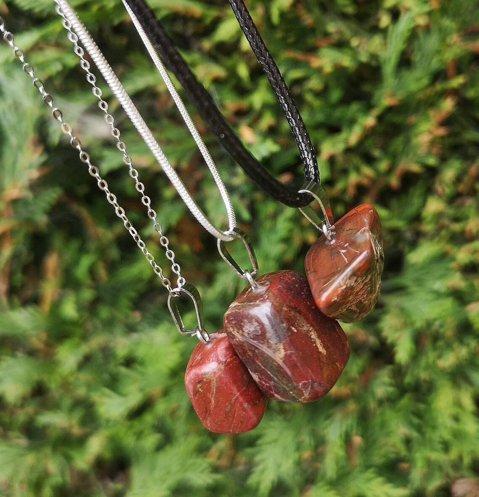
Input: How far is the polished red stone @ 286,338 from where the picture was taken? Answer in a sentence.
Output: I'd estimate 9.5 cm.
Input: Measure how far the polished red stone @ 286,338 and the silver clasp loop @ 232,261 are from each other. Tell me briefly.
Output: roughly 1.7 cm
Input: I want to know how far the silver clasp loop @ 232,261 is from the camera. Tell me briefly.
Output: 10.3 cm.
